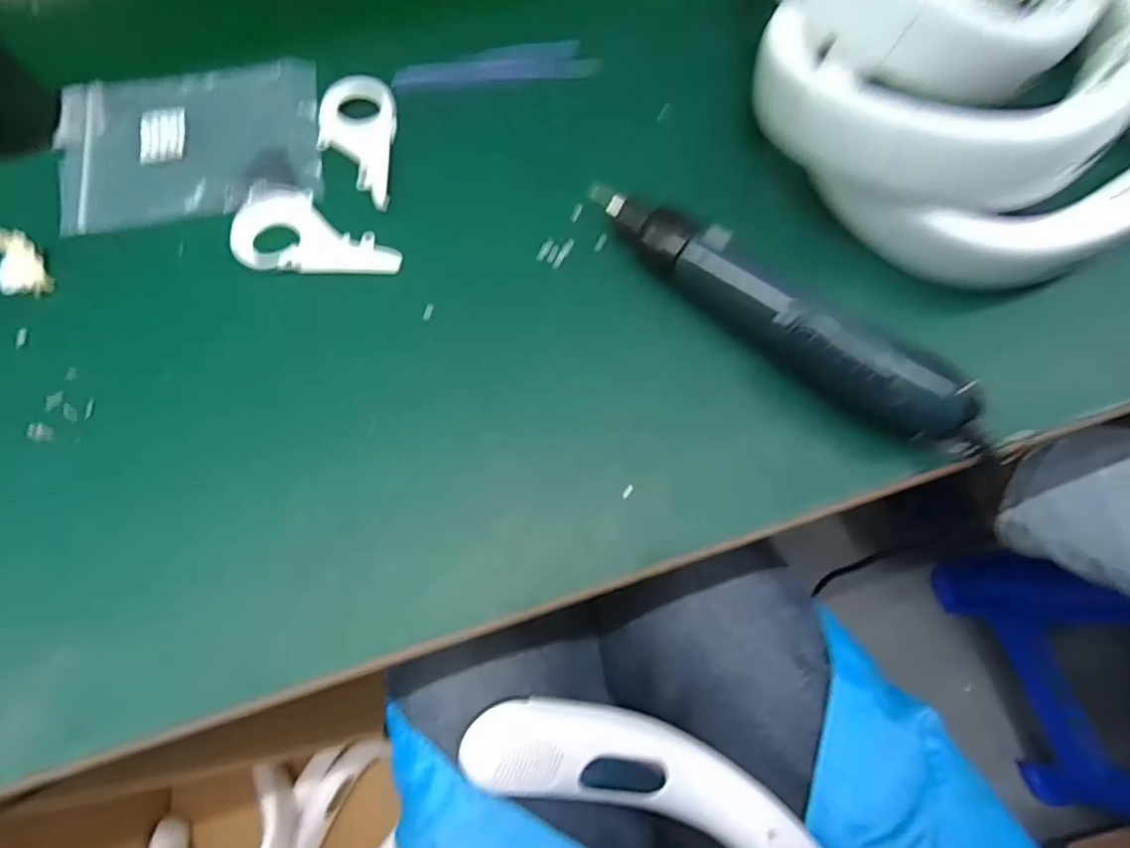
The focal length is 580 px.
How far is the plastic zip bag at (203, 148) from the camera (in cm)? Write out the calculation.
Endpoints: (58, 164), (317, 132)
Physical span ≈ 15.7 cm
Span in the image = √((317 - 58)² + (164 - 132)²) = 261 px
Depth = focal length · physical span / span in the image = 580 · 15.7 / 261 = 34.9 cm
